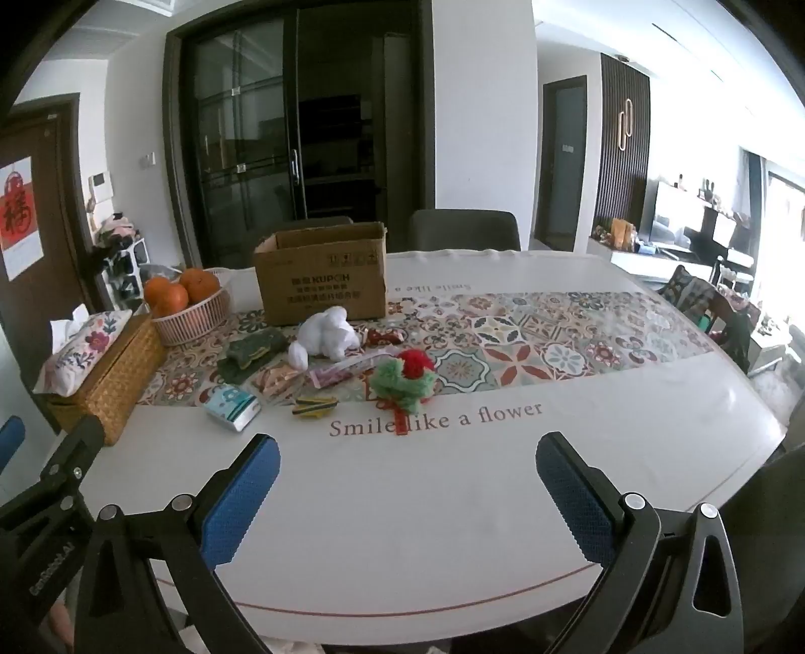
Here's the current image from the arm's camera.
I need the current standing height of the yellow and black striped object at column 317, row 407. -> approx. 3 cm
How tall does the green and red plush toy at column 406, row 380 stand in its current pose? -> approx. 7 cm
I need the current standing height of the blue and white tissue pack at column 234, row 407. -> approx. 3 cm
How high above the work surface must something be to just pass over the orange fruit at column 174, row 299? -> approx. 12 cm
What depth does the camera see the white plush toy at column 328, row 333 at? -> approx. 46 cm
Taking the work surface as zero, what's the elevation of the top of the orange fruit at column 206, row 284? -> approx. 11 cm
